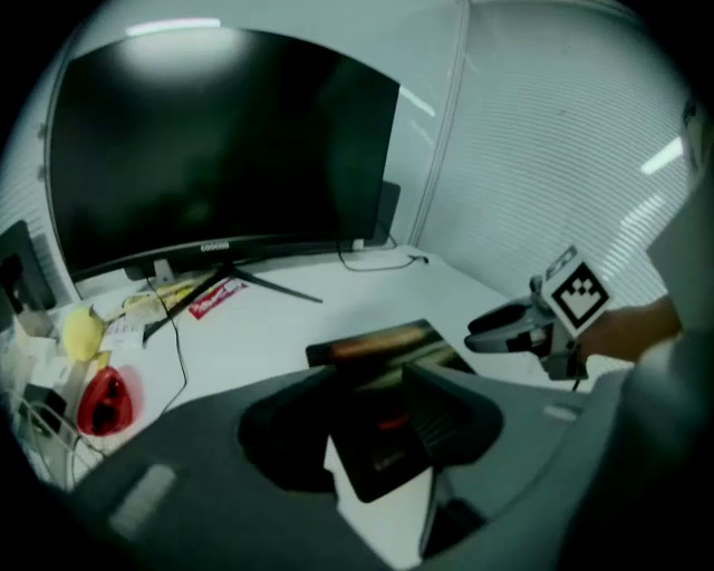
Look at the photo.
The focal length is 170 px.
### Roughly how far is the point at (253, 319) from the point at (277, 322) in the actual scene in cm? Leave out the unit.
4

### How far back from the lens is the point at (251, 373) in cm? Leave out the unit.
17

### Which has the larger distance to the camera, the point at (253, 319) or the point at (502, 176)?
point at (502, 176)

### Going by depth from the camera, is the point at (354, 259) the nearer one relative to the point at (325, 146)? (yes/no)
No

